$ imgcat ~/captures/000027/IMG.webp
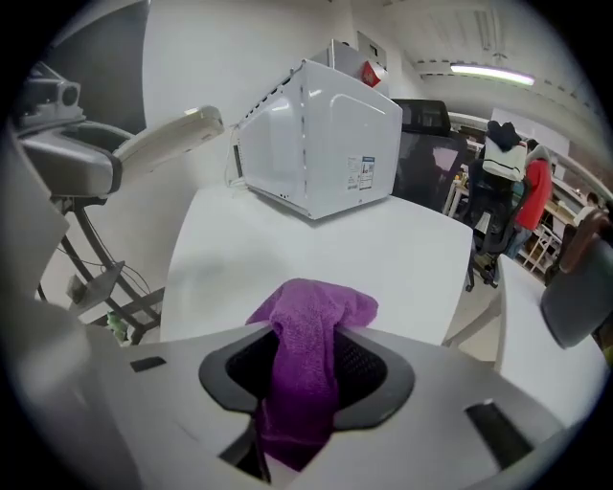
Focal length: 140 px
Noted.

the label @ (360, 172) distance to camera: 26.4 centimeters
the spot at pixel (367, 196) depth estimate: 31.5 centimeters
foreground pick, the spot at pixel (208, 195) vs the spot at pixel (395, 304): The spot at pixel (395, 304)
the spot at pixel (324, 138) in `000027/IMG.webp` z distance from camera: 18.6 centimeters
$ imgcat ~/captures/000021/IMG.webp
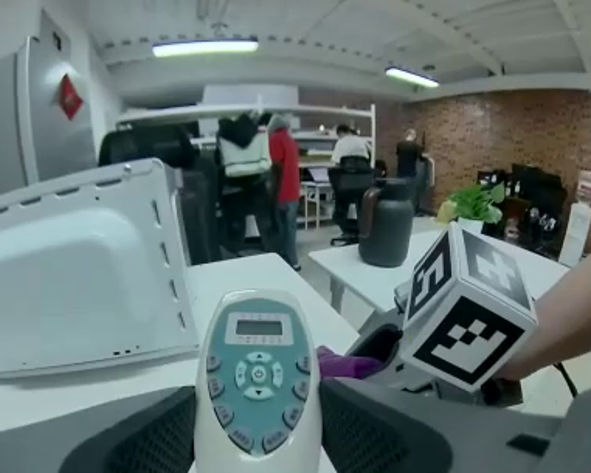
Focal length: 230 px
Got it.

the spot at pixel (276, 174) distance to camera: 176.3 centimeters
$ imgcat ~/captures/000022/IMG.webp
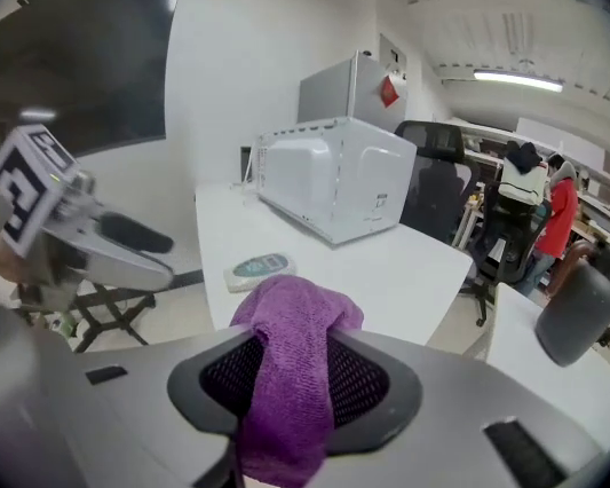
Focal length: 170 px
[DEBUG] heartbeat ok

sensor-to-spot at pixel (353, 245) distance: 40.0 centimeters
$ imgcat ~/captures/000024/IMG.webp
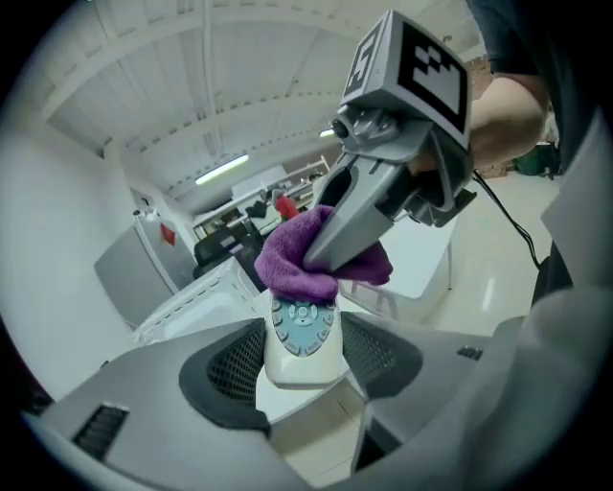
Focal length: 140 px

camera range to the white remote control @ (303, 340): 9.3 centimeters
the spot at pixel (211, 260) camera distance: 93.5 centimeters
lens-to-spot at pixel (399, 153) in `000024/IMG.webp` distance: 6.1 centimeters
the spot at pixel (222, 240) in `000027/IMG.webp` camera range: 24.3 centimeters
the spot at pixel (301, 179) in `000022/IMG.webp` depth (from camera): 35.9 centimeters
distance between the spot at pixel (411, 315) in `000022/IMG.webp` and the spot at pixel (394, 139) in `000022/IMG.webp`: 35.7 centimeters
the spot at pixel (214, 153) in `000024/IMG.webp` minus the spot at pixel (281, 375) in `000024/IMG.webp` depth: 246.7 centimeters
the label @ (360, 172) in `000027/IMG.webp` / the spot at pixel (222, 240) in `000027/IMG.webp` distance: 29.7 centimeters
